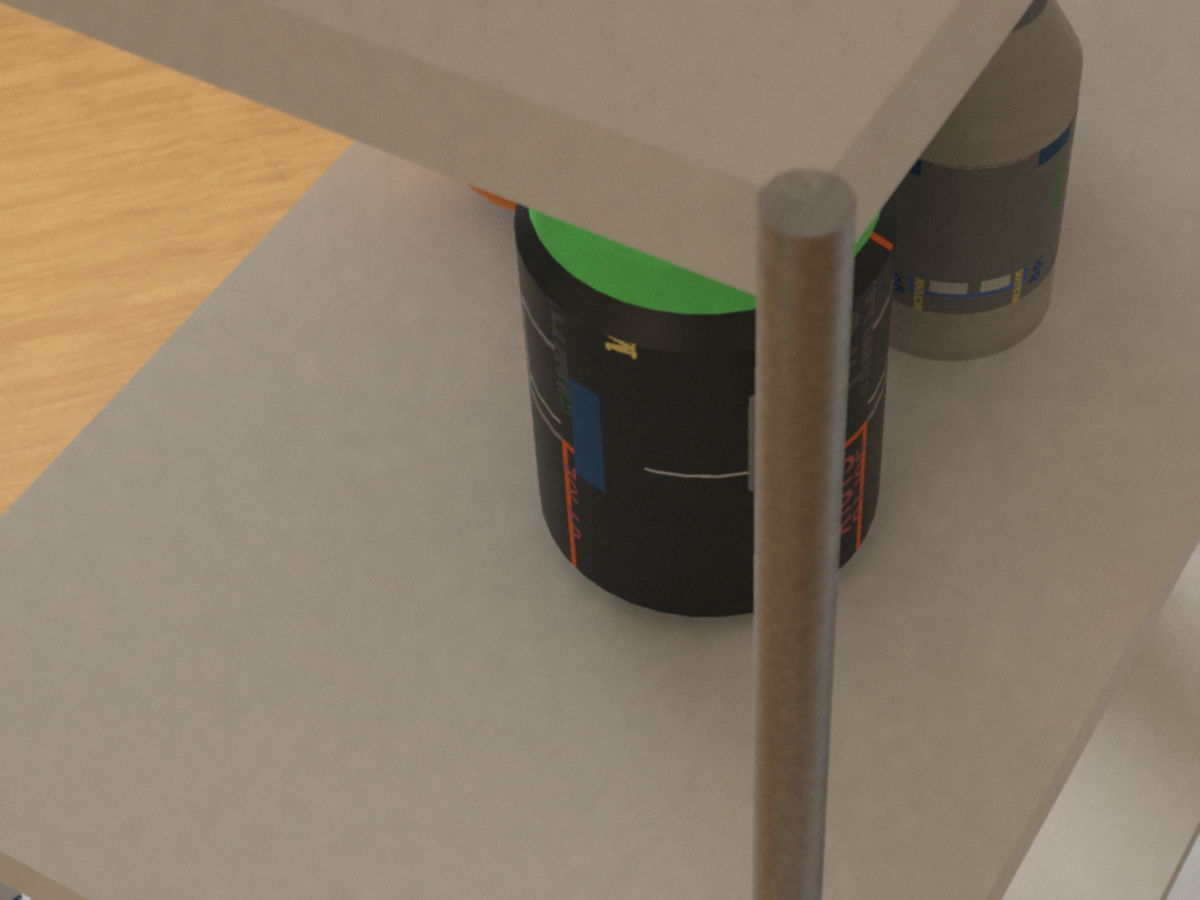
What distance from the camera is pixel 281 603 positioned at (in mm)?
508

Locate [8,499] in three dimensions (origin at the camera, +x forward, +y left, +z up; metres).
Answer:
(2.039, 0.487, -0.041)

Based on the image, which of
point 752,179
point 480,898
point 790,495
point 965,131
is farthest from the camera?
point 965,131

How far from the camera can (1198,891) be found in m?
1.01

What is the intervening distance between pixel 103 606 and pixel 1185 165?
0.882ft

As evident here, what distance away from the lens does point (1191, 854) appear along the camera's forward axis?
1.02 meters

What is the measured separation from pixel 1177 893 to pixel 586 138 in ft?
2.75

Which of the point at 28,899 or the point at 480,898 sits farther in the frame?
the point at 28,899

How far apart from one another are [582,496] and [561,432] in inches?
0.61

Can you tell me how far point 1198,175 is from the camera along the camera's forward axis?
1.899ft

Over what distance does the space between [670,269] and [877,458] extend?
3.47 inches

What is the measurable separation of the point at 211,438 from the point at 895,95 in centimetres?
32.4

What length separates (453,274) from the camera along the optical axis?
1.864 feet

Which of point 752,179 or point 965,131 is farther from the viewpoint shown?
point 965,131

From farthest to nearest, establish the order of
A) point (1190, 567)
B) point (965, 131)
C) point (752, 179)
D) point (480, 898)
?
point (1190, 567), point (965, 131), point (480, 898), point (752, 179)

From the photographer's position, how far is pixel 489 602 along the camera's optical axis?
1.661 feet

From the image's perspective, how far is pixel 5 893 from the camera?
1.05 meters

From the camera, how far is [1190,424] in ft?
1.74

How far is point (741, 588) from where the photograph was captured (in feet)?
1.60

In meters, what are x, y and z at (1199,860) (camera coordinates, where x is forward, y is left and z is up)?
(1.022, -0.247, -0.169)

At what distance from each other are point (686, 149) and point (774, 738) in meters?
0.08

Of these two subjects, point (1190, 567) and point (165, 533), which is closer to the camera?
point (165, 533)

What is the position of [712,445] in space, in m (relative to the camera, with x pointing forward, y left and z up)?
(0.454, -0.021, 0.001)
